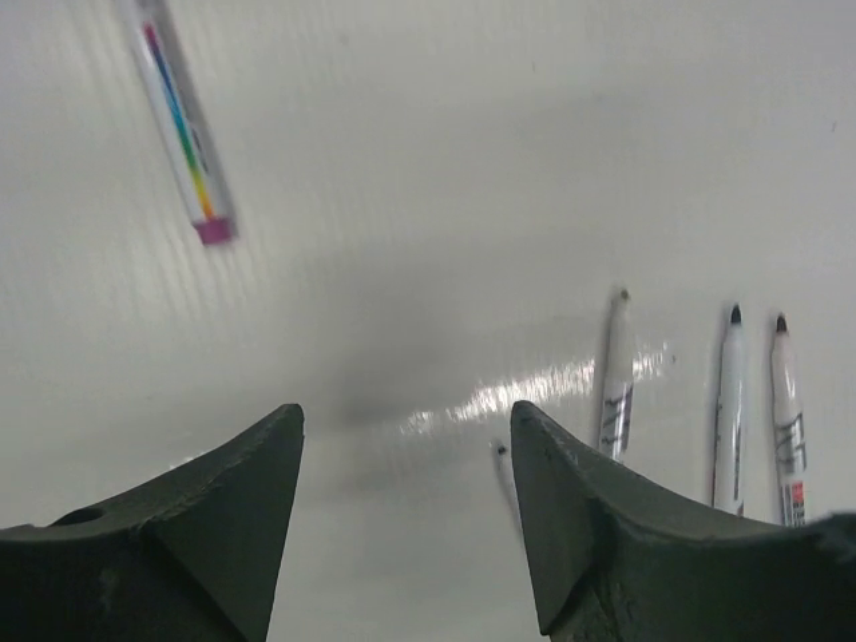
If the picture were reflected across its vertical centre line, is the pen @ (789, 428) then to the left or right of the purple cap @ (216, 233)? Format: JSON
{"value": "left"}
Viewing this photo upside down, on which side of the pen @ (789, 428) does the purple cap @ (216, 233) appear: right or left? Format: JSON
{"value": "right"}
